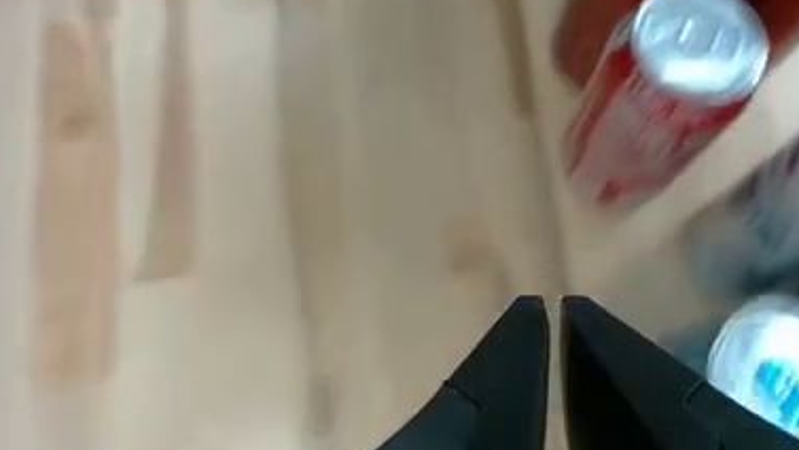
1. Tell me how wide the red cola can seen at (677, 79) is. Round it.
6 cm
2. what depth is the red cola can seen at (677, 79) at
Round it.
27 cm
